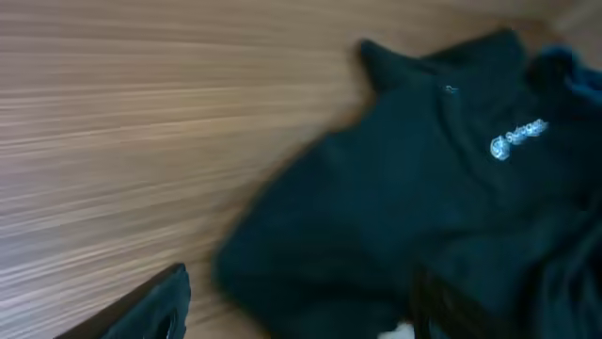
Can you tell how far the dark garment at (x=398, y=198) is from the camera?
Maybe 239 mm.
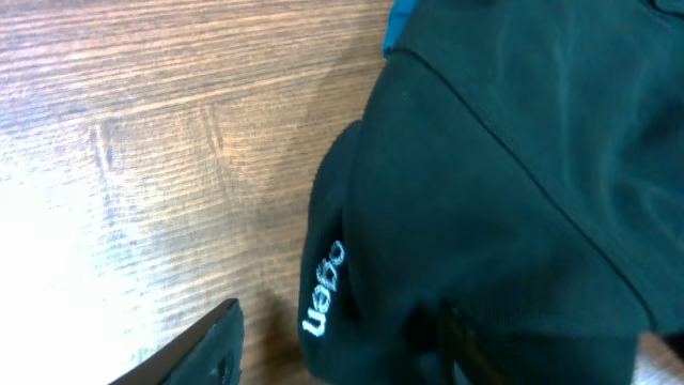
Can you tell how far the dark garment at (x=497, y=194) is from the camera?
Maybe 113 mm.
